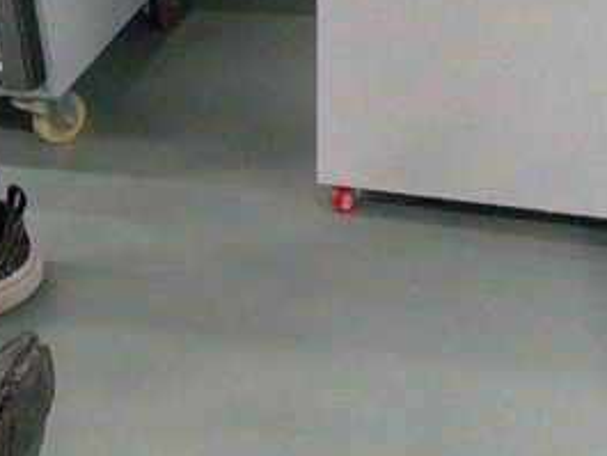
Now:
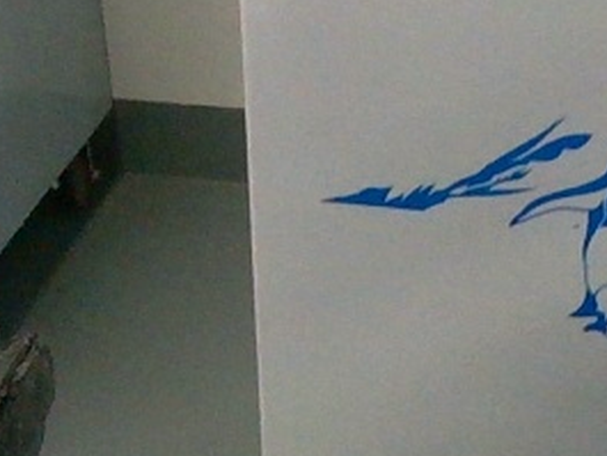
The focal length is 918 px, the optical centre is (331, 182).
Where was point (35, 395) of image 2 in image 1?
on the gripper
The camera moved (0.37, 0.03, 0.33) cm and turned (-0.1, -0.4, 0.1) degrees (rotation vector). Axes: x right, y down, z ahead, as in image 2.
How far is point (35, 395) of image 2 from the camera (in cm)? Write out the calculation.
In image 1: it moves with the camera, so can't triangulate
Depth ≈ 9.6 cm
